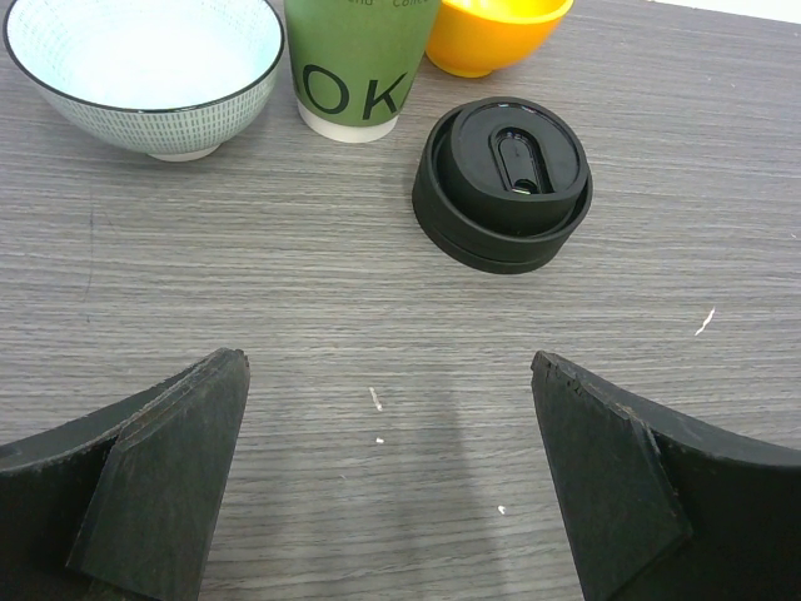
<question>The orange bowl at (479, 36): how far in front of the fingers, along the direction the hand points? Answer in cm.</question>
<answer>21.6 centimetres</answer>
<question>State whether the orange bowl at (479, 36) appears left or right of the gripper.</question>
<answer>right</answer>
